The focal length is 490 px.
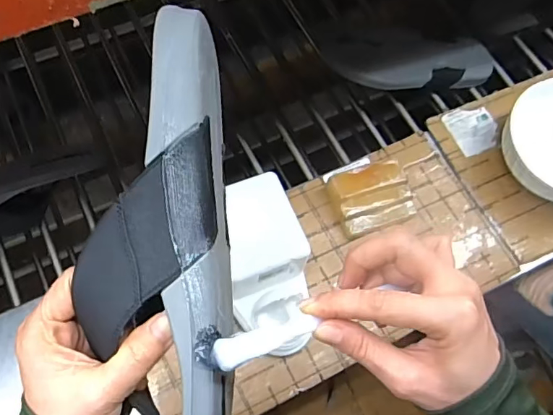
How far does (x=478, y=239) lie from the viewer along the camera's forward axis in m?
0.67

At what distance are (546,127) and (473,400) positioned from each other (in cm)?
53.2

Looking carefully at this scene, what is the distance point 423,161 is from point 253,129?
567mm

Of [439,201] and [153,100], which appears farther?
[439,201]

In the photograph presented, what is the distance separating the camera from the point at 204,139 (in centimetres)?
26.3

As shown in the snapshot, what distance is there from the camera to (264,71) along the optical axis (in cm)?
123.0

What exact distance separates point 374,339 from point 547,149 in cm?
52.6

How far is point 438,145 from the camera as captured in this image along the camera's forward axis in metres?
0.73

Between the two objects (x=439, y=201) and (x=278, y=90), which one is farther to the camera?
(x=278, y=90)

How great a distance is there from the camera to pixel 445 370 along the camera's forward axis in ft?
0.83

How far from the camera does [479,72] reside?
82.9 centimetres

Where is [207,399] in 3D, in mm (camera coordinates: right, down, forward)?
(-34, 93, 229)

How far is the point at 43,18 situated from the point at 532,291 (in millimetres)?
786

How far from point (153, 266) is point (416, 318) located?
0.14 m

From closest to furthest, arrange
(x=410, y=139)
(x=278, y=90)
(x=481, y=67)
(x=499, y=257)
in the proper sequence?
1. (x=499, y=257)
2. (x=410, y=139)
3. (x=481, y=67)
4. (x=278, y=90)

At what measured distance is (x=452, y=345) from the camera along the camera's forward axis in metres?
0.25

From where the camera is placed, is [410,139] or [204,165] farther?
[410,139]

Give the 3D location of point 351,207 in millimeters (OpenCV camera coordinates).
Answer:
(96, 2, 640)

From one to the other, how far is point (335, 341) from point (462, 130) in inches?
22.64

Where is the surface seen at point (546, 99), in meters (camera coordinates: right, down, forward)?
(0.354, -0.141, 0.685)

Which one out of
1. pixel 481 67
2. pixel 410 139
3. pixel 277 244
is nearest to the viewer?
pixel 277 244

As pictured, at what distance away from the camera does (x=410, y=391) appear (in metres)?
0.26

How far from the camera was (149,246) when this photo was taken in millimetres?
243
